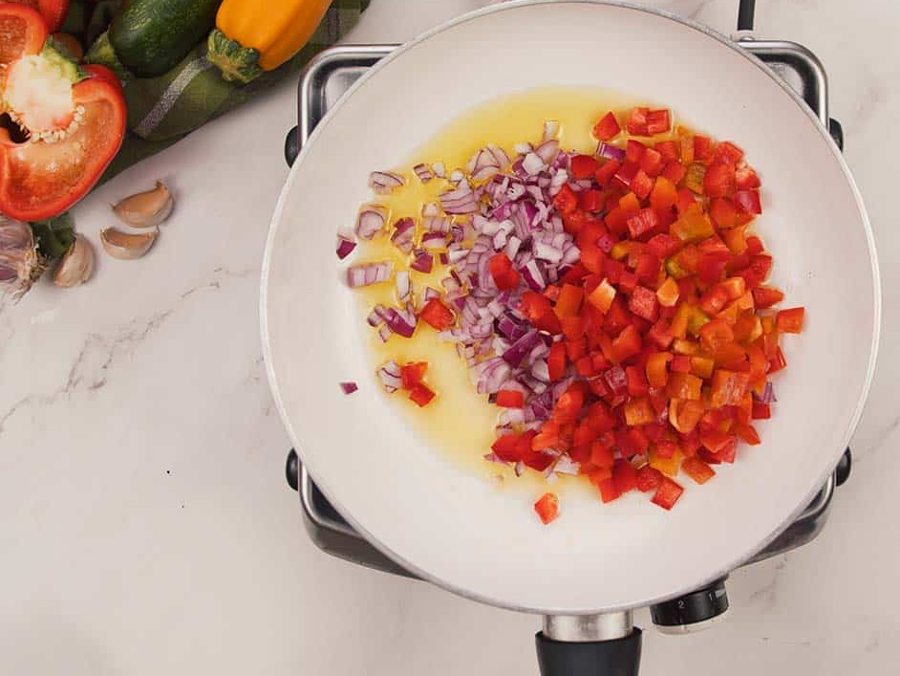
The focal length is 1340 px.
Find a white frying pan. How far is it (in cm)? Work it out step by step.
Pixel: (462, 502)
Opposite edges: (402, 561), (741, 53)
Size in the image = sqrt((741 - 402)**2 + (561 - 53)**2) = 611 px
Actual size ~ 28.8 cm
Distance = focal length * actual size / size in the image = 1340 * 28.8 / 611 = 63.2 cm
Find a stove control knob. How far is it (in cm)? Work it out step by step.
Pixel: (692, 610)
Opposite edges: (654, 624), (727, 595)
Size in the image = sqrt((727 - 654)**2 + (624 - 595)**2) = 79 px
Actual size ~ 3.6 cm
Distance = focal length * actual size / size in the image = 1340 * 3.6 / 79 = 61.1 cm
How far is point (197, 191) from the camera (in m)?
0.696
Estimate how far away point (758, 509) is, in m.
0.622
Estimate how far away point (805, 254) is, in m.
0.640
